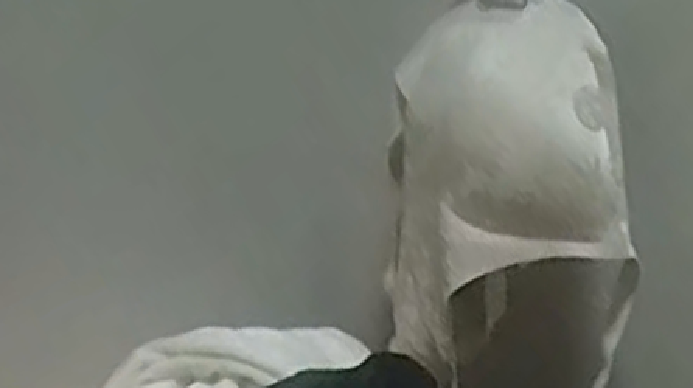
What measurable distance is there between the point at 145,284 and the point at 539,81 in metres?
0.500

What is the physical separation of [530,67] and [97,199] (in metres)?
0.396

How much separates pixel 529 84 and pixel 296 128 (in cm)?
35.0

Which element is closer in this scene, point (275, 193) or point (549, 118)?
point (549, 118)

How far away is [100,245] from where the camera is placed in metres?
0.979

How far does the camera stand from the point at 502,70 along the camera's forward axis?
29.20 inches

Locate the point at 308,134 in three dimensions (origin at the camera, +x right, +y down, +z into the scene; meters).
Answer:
(-0.037, -0.058, 1.055)

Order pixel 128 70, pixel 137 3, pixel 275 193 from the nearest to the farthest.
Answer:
1. pixel 137 3
2. pixel 128 70
3. pixel 275 193

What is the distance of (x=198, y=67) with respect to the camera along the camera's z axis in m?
0.871

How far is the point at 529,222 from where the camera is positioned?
2.475 feet

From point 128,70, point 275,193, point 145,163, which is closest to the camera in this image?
point 128,70

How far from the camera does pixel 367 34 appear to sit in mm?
1006

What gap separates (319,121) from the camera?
41.35 inches

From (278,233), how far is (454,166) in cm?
40.1

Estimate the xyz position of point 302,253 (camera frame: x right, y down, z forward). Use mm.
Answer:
(-48, 64, 1162)

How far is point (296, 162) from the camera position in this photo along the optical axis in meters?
1.065

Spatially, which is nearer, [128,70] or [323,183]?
[128,70]

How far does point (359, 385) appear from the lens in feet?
2.704

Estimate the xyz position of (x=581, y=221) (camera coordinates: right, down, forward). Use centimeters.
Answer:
(16.3, 1.9, 75.5)

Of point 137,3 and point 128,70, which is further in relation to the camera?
point 128,70

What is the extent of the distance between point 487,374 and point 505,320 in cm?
4.7

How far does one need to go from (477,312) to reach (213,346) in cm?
21.2

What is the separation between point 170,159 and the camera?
951mm
